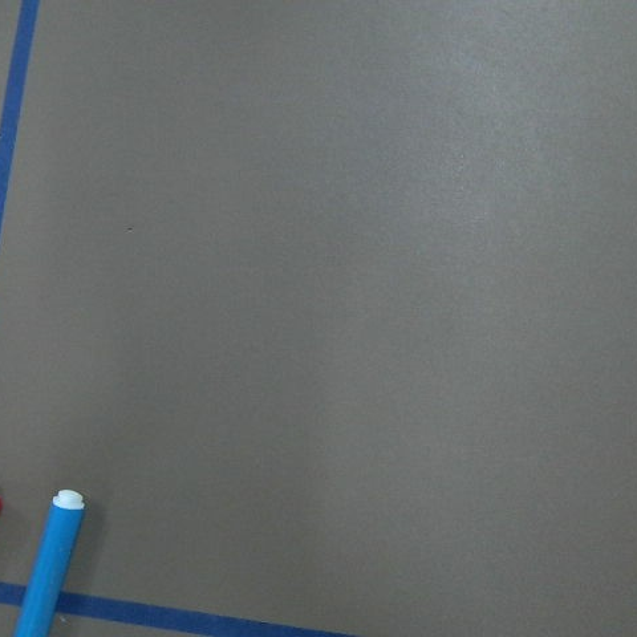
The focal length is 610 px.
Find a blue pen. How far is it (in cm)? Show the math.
Pixel: (68, 504)
Edges: (36, 561), (66, 570)
Size in the image = √((66 − 36)² + (570 − 561)²) = 31 px
Actual size ≈ 1.5 cm
Distance = focal length × actual size / size in the image = 610 × 1.5 / 31 = 29.5 cm
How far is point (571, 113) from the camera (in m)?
0.302
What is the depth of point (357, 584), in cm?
28.3
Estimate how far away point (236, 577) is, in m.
0.288
